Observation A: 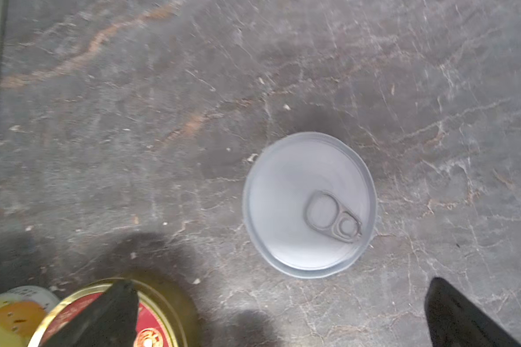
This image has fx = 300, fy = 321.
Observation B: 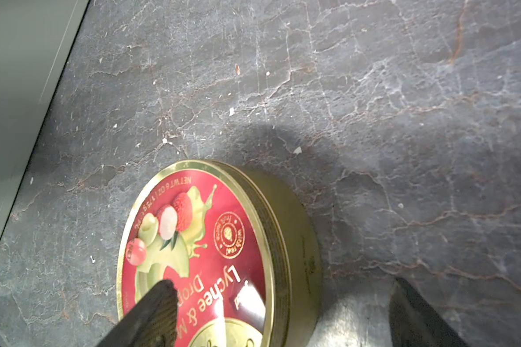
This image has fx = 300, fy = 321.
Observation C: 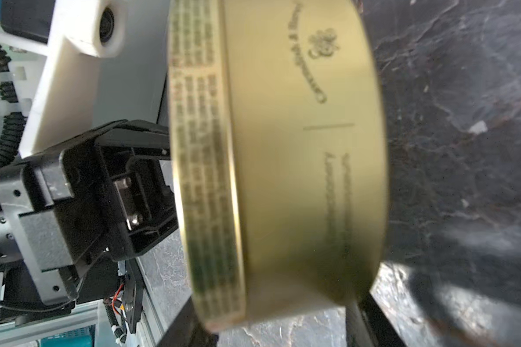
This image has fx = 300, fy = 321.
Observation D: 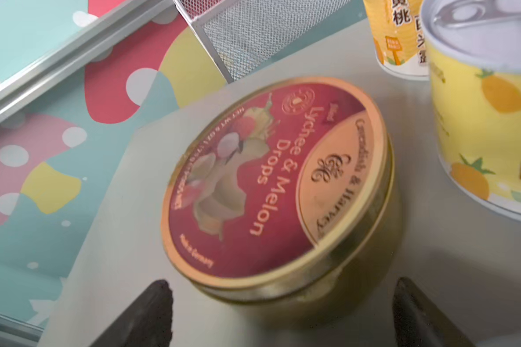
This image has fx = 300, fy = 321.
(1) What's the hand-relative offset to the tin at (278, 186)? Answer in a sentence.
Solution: Expressed in the hand's own frame, the displacement to the tin at (278, 186) is 0 millimeters right, 22 millimeters up and 27 millimeters forward.
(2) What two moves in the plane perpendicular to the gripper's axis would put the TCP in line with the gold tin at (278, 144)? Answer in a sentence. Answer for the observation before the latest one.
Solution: The end effector points straight at the gold tin at (278, 144) after shifting 0 millimeters right and 56 millimeters up.
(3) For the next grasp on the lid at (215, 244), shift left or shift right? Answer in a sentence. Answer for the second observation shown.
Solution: Relative to my fingers, the lid at (215, 244) is on my left.
